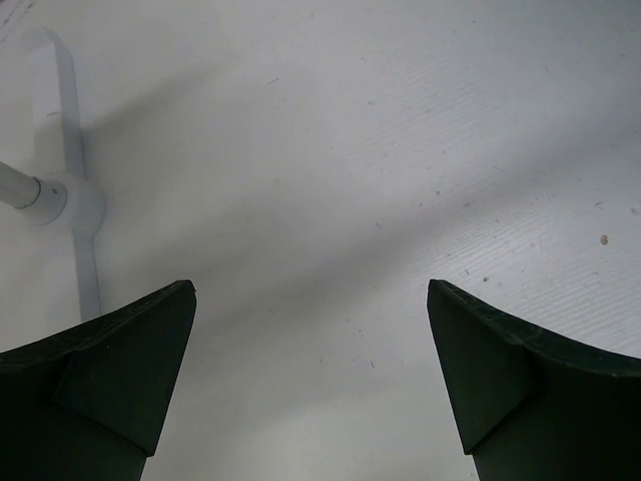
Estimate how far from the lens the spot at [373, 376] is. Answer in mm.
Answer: Roughly 233 mm.
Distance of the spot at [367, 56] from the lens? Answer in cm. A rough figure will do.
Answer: 30 cm.
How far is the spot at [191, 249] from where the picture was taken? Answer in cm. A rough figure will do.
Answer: Maybe 28 cm.
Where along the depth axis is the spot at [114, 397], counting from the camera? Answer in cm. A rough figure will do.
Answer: 10 cm.
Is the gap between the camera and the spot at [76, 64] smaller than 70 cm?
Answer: yep
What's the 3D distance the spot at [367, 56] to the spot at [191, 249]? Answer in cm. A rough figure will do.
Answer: It comes to 19 cm.
